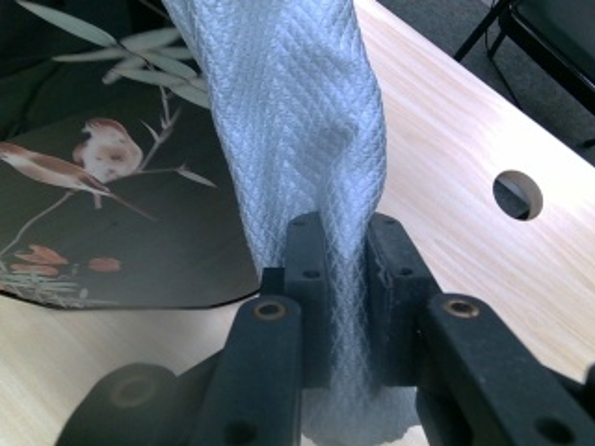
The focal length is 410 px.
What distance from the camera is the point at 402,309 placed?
74 millimetres

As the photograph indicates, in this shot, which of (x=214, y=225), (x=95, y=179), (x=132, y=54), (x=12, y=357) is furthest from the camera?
(x=12, y=357)

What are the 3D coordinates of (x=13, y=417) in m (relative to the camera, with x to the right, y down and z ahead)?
(-0.176, 0.121, 0.253)

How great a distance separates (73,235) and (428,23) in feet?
4.524

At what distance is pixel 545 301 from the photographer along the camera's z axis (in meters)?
0.334

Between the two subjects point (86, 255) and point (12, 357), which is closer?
point (86, 255)

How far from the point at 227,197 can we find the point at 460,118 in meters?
0.299

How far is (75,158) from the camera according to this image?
0.138 metres

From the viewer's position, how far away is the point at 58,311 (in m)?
0.276

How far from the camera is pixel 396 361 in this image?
0.078 metres

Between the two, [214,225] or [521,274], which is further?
[521,274]

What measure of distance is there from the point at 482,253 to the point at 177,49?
0.316 meters

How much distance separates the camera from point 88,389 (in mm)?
264

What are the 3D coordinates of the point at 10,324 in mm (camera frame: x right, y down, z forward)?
(-190, 67, 270)

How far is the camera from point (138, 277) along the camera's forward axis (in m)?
0.234

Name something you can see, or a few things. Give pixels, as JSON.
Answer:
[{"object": "cloth", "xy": [302, 121]}]

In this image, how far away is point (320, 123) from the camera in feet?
0.314

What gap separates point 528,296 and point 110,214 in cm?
32.4
